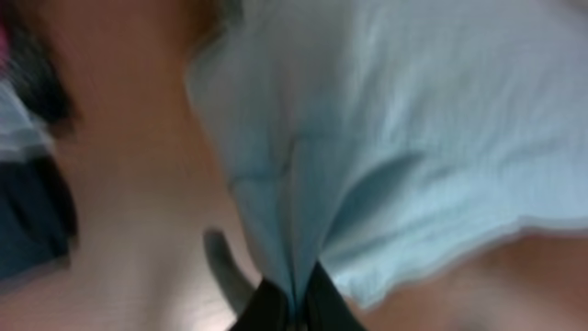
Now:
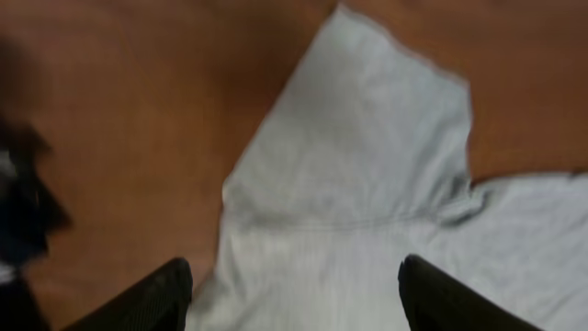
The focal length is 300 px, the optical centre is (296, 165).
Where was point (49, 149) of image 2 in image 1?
[61, 51]
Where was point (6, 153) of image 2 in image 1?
[30, 49]
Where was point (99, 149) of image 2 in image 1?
[103, 57]
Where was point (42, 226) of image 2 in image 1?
[61, 109]
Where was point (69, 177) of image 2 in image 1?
[78, 76]
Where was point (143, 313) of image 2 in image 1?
on the gripper
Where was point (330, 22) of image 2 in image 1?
out of view
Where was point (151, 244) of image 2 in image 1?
[143, 132]
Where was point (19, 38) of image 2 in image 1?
out of view
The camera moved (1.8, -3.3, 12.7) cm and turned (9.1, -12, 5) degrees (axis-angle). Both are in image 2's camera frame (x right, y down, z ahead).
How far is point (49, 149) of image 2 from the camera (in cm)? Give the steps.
Same point in image 1: (61, 51)
Lens distortion: small
Without the rotation = (61, 51) rotated by (-9.1, 12, -5) degrees = (150, 128)
Disparity in x = 150 - 49 = 101 px
Pixels from centre = 150 - 296 = -146 px
Depth = (focal length · move right - pixels from centre · move ahead) / disparity = (300 · 1.8 - (-146) · 12.7) / 101 = (540 - (-1854.2)) / 101 = 2394.2 / 101 = 23.7 cm
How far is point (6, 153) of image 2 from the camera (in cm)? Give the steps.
Same point in image 1: (30, 49)
Lens distortion: small
Without the rotation = (30, 49) rotated by (-9.1, 12, -5) degrees = (128, 130)
Disparity in x = 128 - 6 = 122 px
Pixels from centre = 128 - 296 = -168 px
Depth = (focal length · move right - pixels from centre · move ahead) / disparity = (300 · 1.8 - (-168) · 12.7) / 122 = (540 - (-2133.6)) / 122 = 2673.6 / 122 = 21.9 cm
